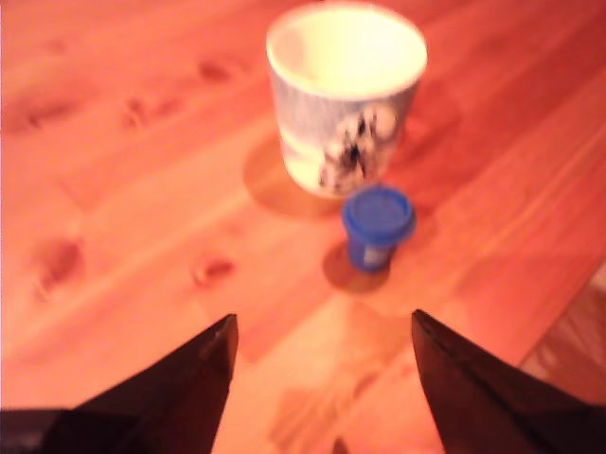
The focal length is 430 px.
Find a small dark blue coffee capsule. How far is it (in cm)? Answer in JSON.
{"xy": [376, 227], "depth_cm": 20.4}
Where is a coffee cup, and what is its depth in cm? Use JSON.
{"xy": [344, 96], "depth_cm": 20.1}
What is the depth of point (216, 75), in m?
0.341
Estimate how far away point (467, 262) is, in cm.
24.0
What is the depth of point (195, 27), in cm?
38.1
